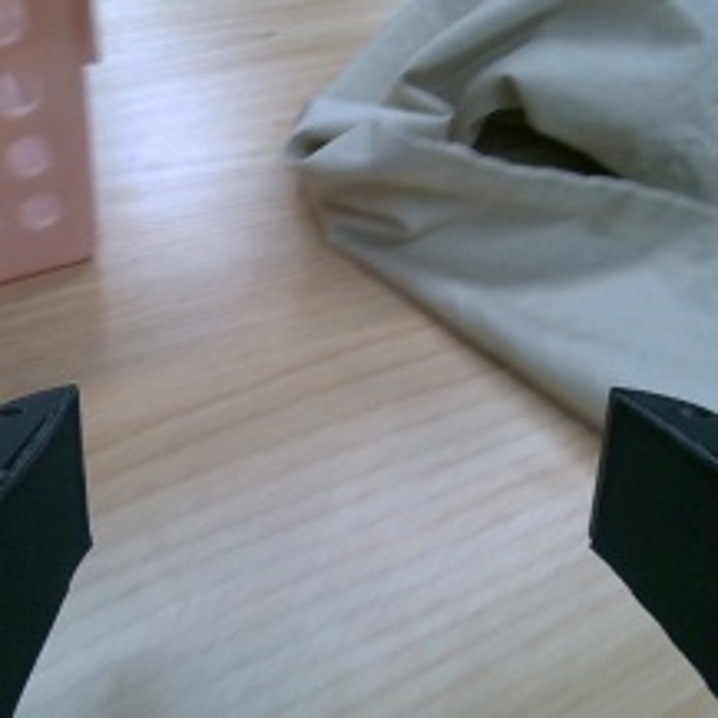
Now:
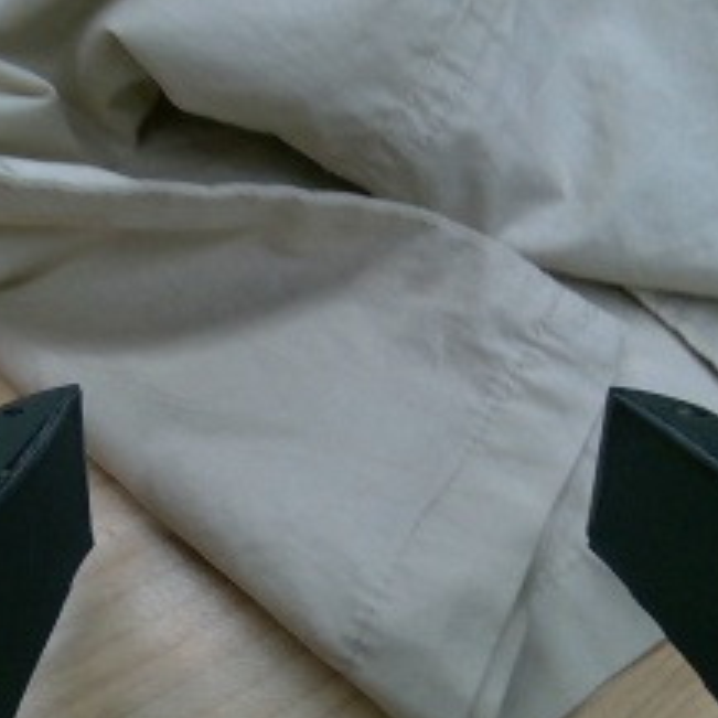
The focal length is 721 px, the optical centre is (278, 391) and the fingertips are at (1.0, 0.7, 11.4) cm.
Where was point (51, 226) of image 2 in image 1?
[473, 197]
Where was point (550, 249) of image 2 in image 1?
out of view
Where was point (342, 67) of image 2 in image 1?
[667, 108]
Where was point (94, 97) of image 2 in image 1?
[465, 119]
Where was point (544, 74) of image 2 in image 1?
out of view
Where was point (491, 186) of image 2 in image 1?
out of view
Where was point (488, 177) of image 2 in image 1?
out of view
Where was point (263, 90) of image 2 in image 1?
[607, 121]
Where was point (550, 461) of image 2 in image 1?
out of view
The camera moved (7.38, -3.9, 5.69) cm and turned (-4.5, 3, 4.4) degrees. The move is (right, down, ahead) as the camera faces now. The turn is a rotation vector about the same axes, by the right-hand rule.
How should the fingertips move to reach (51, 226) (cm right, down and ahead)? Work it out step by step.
In image 1: (473, 197)
Lens distortion: small
Without the rotation = (473, 197) rotated by (4.5, -3, -4.4) degrees = (420, 124)
Parallax in x = 420 - 51 = 369 px
Pixels from centre = 420 - 278 = 142 px
Depth = (focal length * move right - pixels from centre * move ahead) / parallax = (721 * 7.38 - 142 * 5.69) / 369 = (5320.98 - 807.98) / 369 = 4513 / 369 = 12.2 cm
Right of the camera = (x - centre x) * depth / focal length = (51 - 278) * 12.2 / 721 = -3.8 cm
Down from the camera = (y - centre y) * depth / focal length = (226 - 391) * 12.2 / 721 = -2.8 cm
Offset = (right, down, depth) - fingertips = (-3.8, -2.8, 12.2) - (1.0, 0.7, 11.4) = (-4.8, -3.5, 0.8) cm
Between the fingers? no
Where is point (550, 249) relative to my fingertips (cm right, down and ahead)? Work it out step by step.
In image 1: out of view, so can't triangulate
Estimated depth ~ 14.8 cm
Right of the camera = (x - centre x) * depth / focal length = (550 - 278) * 14.8 / 721 = 5.6 cm
Down from the camera = (y - centre y) * depth / focal length = (249 - 391) * 14.8 / 721 = -2.9 cm
Offset = (right, down, depth) - fingertips = (5.6, -2.9, 14.8) - (1.0, 0.7, 11.4) = (4.6, -3.6, 3.4) cm
Between the fingers? no
